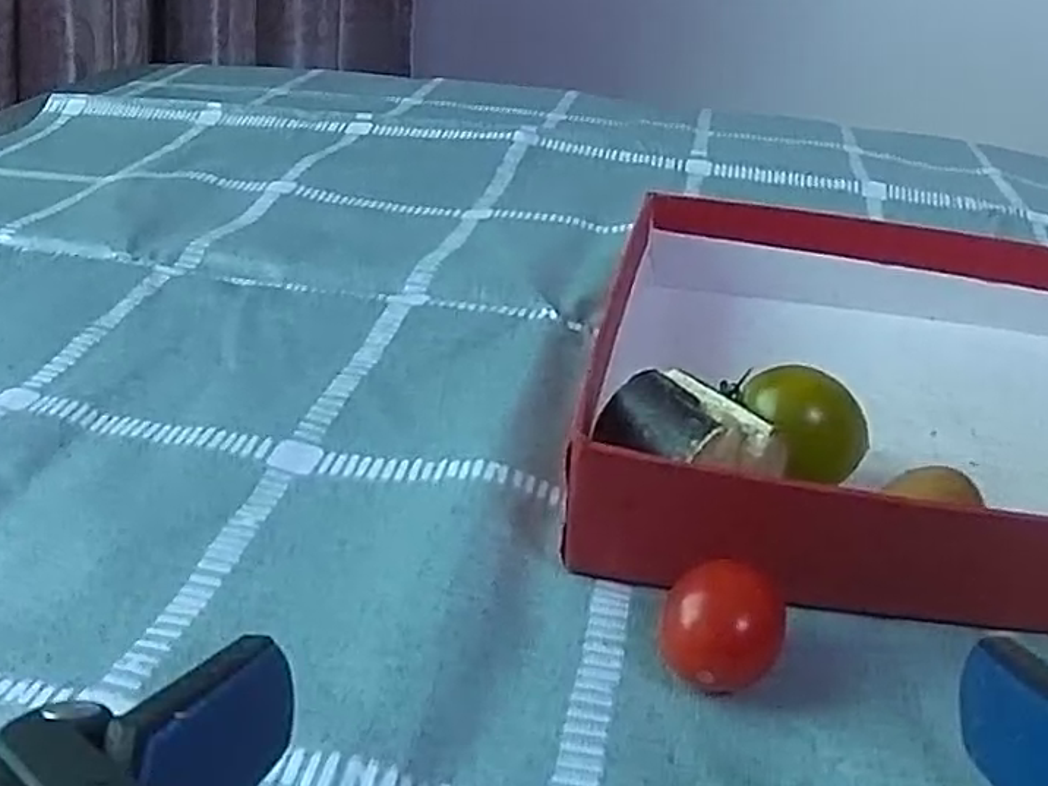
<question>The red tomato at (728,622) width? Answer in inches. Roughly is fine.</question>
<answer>1 inch</answer>
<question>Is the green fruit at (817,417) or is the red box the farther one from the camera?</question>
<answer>the red box</answer>
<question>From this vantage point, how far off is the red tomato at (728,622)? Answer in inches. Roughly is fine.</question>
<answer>8 inches</answer>
